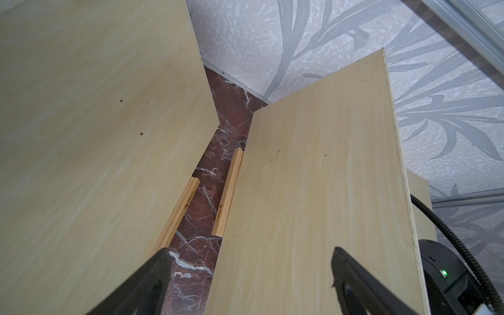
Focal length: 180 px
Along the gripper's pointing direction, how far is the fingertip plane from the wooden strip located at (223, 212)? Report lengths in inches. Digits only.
8.7

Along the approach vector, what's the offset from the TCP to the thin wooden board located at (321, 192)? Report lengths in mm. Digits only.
135

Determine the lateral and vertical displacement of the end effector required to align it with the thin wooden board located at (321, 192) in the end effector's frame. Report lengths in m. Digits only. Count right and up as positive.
0.097, -0.063

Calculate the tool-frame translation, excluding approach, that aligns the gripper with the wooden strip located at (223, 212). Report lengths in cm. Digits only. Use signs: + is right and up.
-5.8, -18.0

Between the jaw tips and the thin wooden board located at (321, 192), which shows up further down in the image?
the jaw tips

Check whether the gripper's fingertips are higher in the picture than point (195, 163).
no

